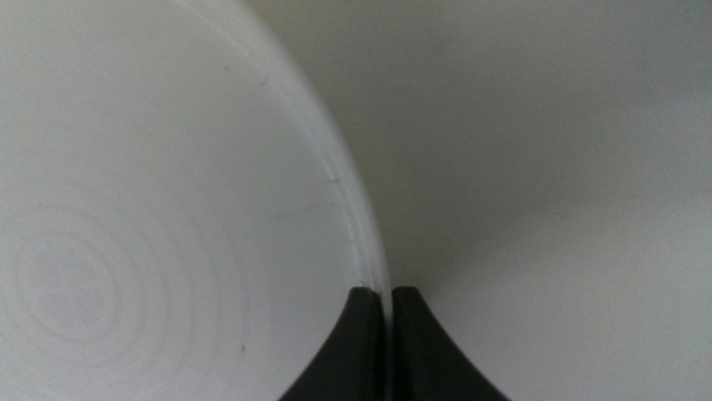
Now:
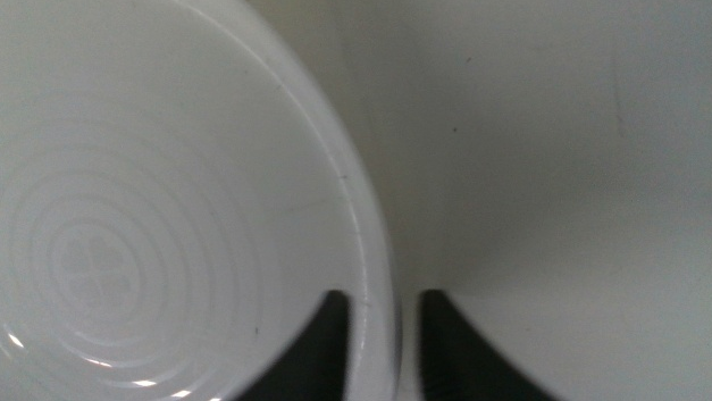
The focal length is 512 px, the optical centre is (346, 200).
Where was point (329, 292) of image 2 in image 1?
on the gripper
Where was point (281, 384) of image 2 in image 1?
on the gripper
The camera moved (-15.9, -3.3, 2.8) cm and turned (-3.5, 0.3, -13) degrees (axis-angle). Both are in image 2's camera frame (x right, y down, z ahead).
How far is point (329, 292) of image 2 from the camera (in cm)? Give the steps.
Match in image 1: it moves with the camera, so can't triangulate
Depth by eye ≈ 12.3 cm
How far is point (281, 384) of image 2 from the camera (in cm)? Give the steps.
Match in image 1: it moves with the camera, so can't triangulate
Depth by eye ≈ 7.8 cm
